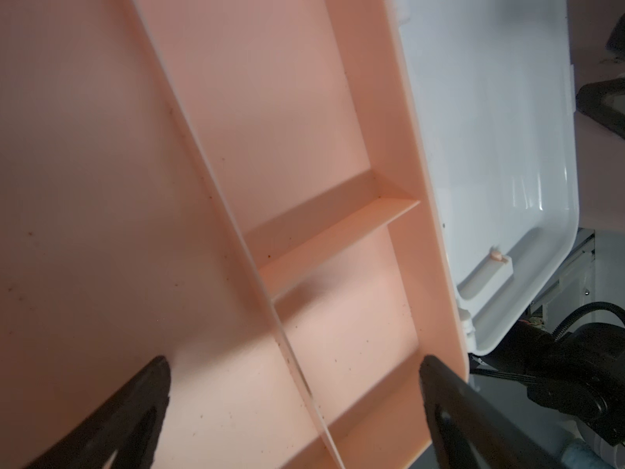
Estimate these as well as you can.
Q: Check: point 329,422 nearer than 70 millimeters to camera?
A: nope
Q: How far is point 436,127 from me, looking through this camera? A rough figure will do. Tell me briefly.
A: About 133 millimeters from the camera.
Q: Estimate the distance that separates point 334,328 and point 346,323. A rough figure will do. Tell me briefly.
A: Approximately 7 millimeters.
Q: What's the distance between point 158,281 and point 322,434? A rough figure will do. Tell me briefly.
A: It's about 105 millimeters.
Q: the depth at point 346,323? A rough figure will do. Tell me briefly.
A: About 133 millimeters.
